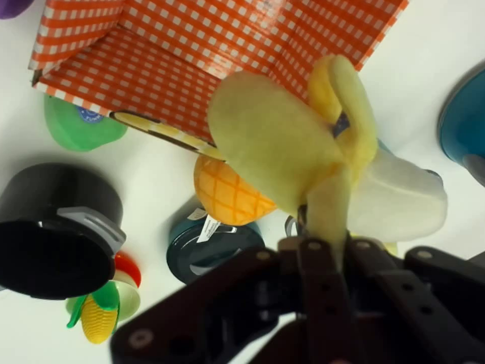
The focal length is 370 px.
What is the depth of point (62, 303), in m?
0.487
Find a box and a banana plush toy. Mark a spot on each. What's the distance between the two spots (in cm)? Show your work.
Box: pixel (134, 57), depth ≈ 28.2 cm
Banana plush toy: pixel (311, 168), depth ≈ 15.4 cm
Difference in the image plane ≈ 14.4 cm
Depth difference = 28.2 − 15.4 = 12.8 cm
Distance = √(difference in the image plane² + depth difference²) = √(14.4² + 12.8²) = 19.3 cm
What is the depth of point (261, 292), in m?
0.120
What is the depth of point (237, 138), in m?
0.164
